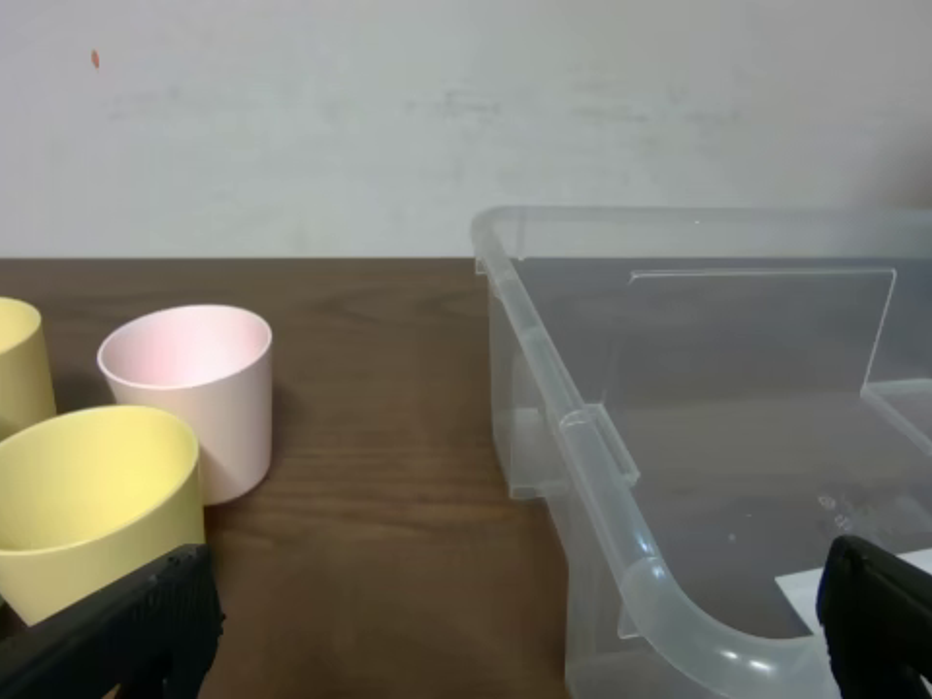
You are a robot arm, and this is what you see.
(1) Quick one: is the container near column 789, row 377 leftward of the tool tip?
a: Yes
b: No
Solution: b
(2) If I wanted my jaws lined up with the yellow cup near column 72, row 503, how far would I slide sideways?
a: right by 18.1 centimeters
b: left by 18.1 centimeters
Solution: b
(3) Project the fingertip-to-container near column 789, row 377 vector onto the approach axis: how long is it?
a: 67.2 centimeters
b: 14.5 centimeters
c: 31.2 centimeters
d: 6.8 centimeters
Solution: c
(4) what sideways move puts the gripper in line with the pink cup near column 185, row 358?
a: left by 17.2 centimeters
b: right by 17.2 centimeters
Solution: a
(5) tcp to the yellow cup near column 72, row 503 along the approach axis, how far
a: 13.4 centimeters
b: 6.4 centimeters
Solution: a
(6) So how far away from us is the pink cup near column 185, row 358 in this picture?
a: 8.4 centimeters
b: 33.6 centimeters
c: 16.8 centimeters
Solution: b
